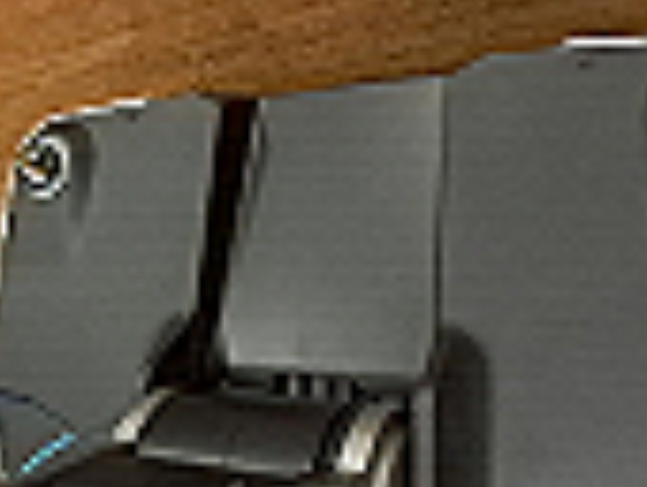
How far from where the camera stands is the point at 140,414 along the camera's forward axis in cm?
43.2

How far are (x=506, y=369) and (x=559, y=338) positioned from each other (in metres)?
0.037

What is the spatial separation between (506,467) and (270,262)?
237 millimetres

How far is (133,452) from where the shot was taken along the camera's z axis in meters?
0.405

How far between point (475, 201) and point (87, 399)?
1.133 ft

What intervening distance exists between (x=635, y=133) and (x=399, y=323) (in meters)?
0.197

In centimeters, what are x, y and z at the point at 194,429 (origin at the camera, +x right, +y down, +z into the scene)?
(-7.4, 10.8, 40.4)

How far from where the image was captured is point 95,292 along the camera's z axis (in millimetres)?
578

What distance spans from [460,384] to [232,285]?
0.211m

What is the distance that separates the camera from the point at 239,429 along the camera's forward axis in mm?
391

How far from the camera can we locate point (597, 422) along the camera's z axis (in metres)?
0.398

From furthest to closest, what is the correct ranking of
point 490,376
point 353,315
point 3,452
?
point 3,452, point 353,315, point 490,376

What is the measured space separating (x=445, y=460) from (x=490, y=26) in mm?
334

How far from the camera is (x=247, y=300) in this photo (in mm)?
547

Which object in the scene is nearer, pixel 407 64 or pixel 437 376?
pixel 437 376

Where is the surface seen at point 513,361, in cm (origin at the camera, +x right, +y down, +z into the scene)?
(11.6, 7.2, 41.6)

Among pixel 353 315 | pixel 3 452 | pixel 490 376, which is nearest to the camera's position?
pixel 490 376

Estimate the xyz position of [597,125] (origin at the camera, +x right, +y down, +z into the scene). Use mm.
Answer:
(173, -75, 425)

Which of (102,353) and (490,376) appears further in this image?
(102,353)

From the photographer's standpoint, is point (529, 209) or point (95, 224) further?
point (95, 224)

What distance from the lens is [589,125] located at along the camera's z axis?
427 millimetres

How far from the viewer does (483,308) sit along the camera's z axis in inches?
16.88

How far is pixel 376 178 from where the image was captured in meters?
0.530
